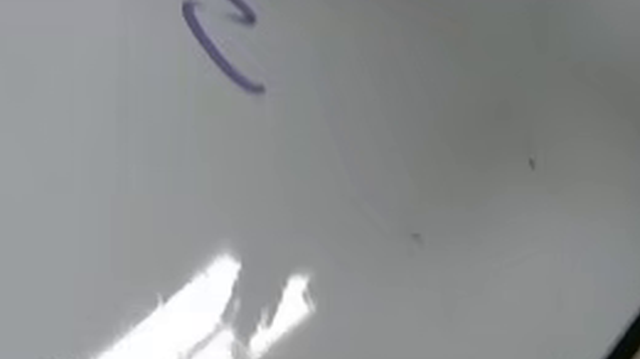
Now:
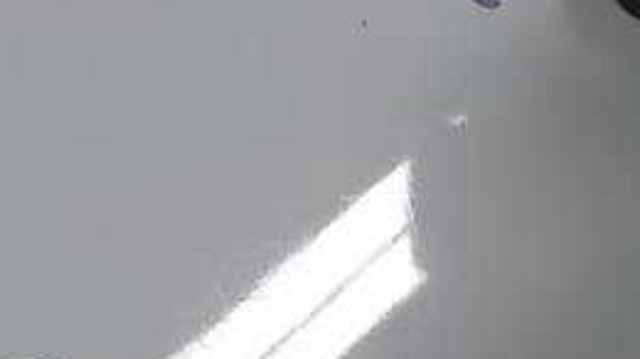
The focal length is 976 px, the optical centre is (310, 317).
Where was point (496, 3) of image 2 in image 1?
[265, 87]
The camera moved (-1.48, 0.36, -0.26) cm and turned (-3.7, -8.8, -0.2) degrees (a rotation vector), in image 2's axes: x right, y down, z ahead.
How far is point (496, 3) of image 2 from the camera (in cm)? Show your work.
Match in image 1: (265, 87)
Lens distortion: small
Without the rotation = (265, 87) rotated by (3.7, 8.8, 0.2) degrees = (417, 18)
Shift in x = 417 - 496 = -79 px
Pixels from centre = 417 - 310 = 107 px
Depth = (focal length * move right - pixels from centre * move ahead) / shift = (976 * (-1.48) - 107 * (-0.26)) / (-79) = (-1444.48 - (-27.82)) / (-79) = -1416.66 / (-79) = 17.9 cm
